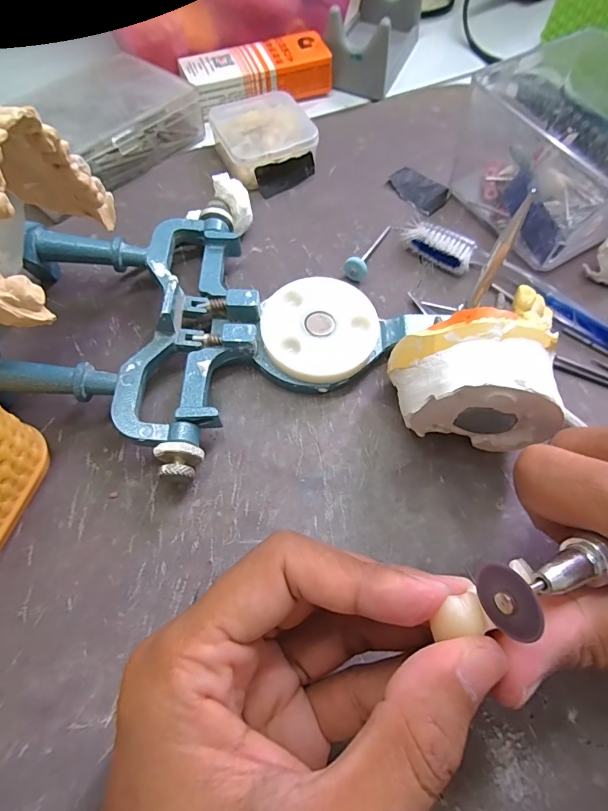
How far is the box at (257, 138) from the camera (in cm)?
26.3
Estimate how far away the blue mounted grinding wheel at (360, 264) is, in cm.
23.5
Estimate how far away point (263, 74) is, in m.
0.28
